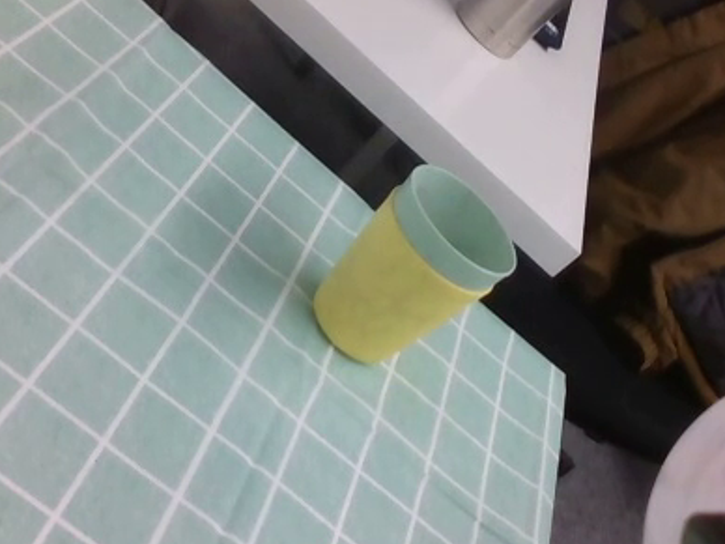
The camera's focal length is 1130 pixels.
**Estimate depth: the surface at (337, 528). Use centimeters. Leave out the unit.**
53.9

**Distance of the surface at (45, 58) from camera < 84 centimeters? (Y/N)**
Y

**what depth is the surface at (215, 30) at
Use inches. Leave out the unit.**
90.2

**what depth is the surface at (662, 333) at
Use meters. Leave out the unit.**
1.628

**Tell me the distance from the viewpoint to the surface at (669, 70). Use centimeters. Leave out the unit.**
173.0

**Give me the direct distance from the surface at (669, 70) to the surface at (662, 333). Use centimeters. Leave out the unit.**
40.5

